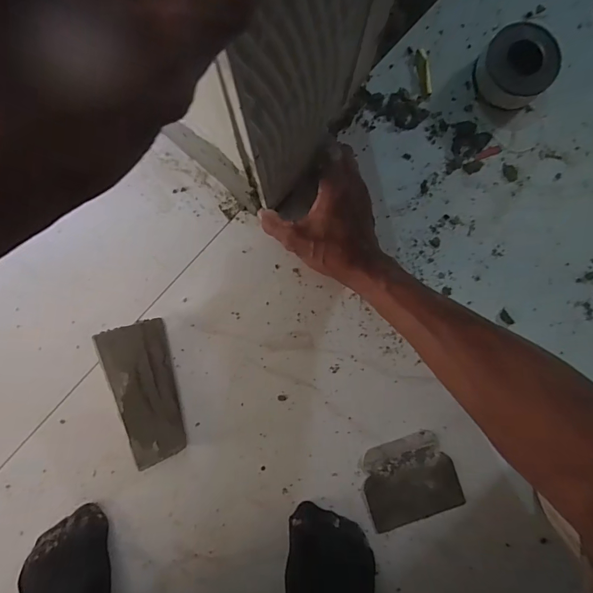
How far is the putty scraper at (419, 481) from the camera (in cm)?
47.9
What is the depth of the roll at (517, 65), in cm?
47.9
